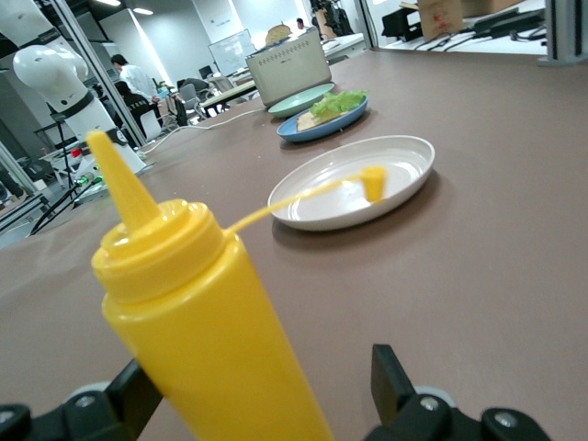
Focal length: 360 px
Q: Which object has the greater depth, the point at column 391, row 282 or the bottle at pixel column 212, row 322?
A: The point at column 391, row 282, I'd say.
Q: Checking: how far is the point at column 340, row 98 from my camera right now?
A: I'd say 70.4 centimeters.
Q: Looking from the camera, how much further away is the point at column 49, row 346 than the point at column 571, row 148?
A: Depth difference is 5.3 centimeters.
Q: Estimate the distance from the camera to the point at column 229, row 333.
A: 9.8 centimeters.
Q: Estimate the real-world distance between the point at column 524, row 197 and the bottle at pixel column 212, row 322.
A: Just about 29.9 centimeters.
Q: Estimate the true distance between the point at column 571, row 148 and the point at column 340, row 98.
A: Roughly 44.6 centimeters in a straight line.
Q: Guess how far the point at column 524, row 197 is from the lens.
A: I'd say 29.7 centimeters.
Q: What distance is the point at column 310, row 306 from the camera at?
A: Roughly 28.2 centimeters from the viewpoint.
